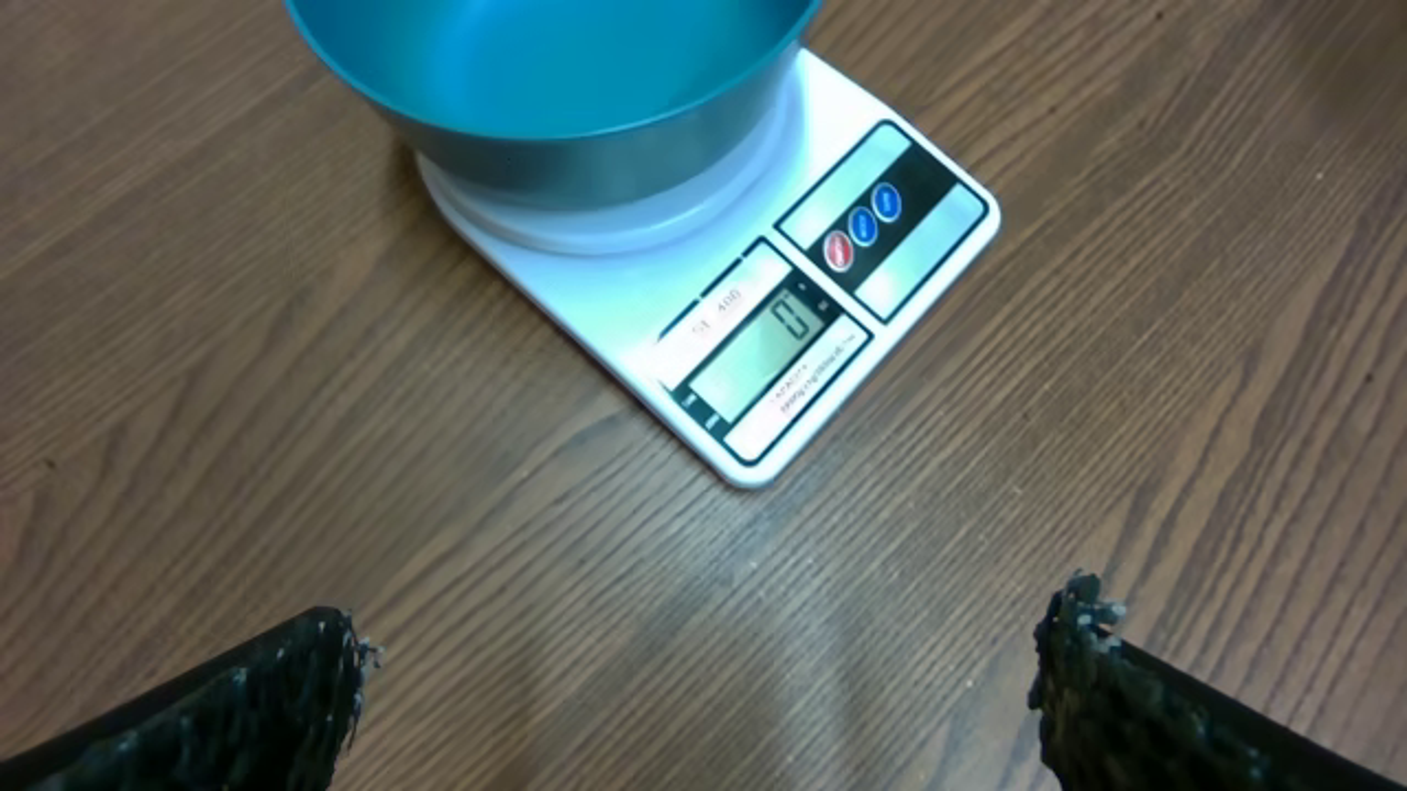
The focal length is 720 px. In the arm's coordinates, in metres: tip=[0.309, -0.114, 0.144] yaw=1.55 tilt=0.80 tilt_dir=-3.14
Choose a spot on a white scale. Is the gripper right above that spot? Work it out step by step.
White scale: pixel (744, 286)
Going straight down, the gripper lands at: (713, 651)
Error right in the picture ≈ 0.010 m
Error up in the picture ≈ 0.124 m
Picture right, in the arm's axes = (cos(yaw), sin(yaw)) = (cos(1.55), sin(1.55)) = (0.021, 1.000)
Picture up, in the arm's axes = (-sin(yaw), cos(yaw)) = (-1.000, 0.021)
Move = error right × picture right + error up × picture up = 0.010 × (0.021, 1.000) + 0.124 × (-1.000, 0.021) = (-0.124, 0.013) m
New position = tip + move = (0.309, -0.114) + (-0.124, 0.013) = (0.185, -0.101) m
Length of the move = √((-0.124)² + 0.013²) = 0.125 m
Lined up (within 0.02 m)? 0.125 ≥ 0.02, so no
